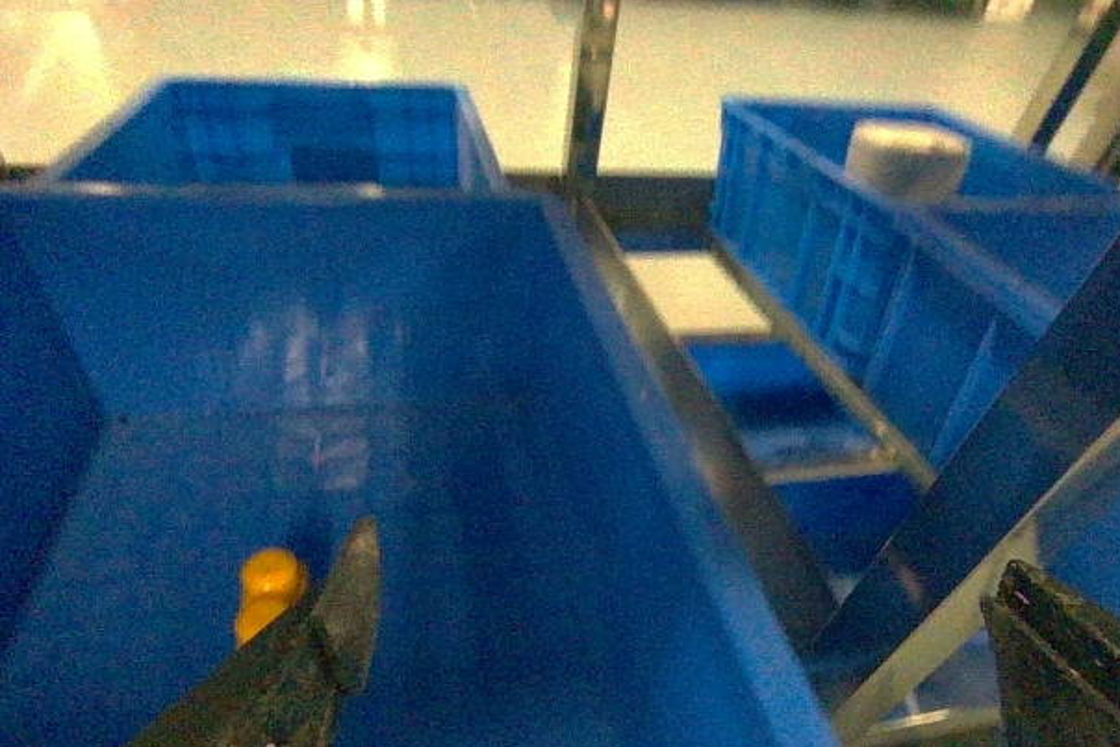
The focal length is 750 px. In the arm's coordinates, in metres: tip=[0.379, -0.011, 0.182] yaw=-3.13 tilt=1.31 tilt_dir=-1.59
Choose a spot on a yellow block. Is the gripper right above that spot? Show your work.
Yellow block: pixel (267, 588)
Where the gripper would land: below the image
Error right in the image ≈ -0.157 m
Error up in the image ≈ 0.156 m
Image right, in the arm's axes = (cos(yaw), sin(yaw)) = (cos(-3.13), sin(-3.13)) = (-1.000, -0.012)
Image up, in the arm's axes = (-sin(yaw), cos(yaw)) = (0.012, -1.000)
Move = error right × image right + error up × image up = -0.157 × (-1.000, -0.012) + 0.156 × (0.012, -1.000) = (0.159, -0.154) m
New position = tip + move = (0.379, -0.011) + (0.159, -0.154) = (0.538, -0.165) m
Length of the move = √(0.159² + (-0.154)²) = 0.221 m
Lined up (within 0.02 m)? 0.221 ≥ 0.02, so no
